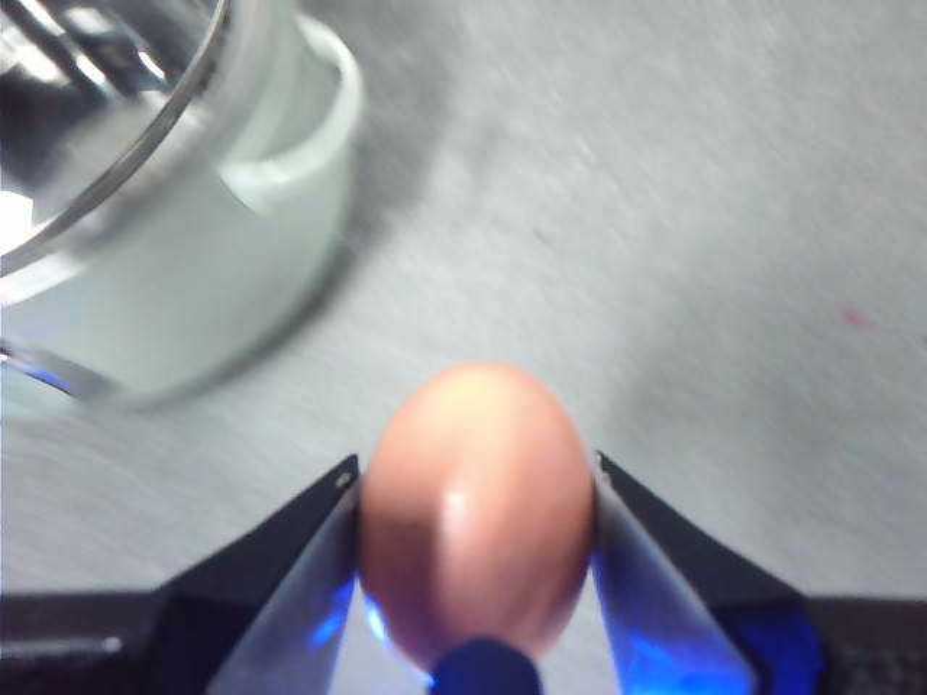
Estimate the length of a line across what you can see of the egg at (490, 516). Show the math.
Physical size ≈ 4.4 cm
Endpoints: (359, 516), (593, 516)
Size in pixels = 593 - 359 = 234 px
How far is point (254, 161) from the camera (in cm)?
24.0
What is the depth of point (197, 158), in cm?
22.6
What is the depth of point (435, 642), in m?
0.107
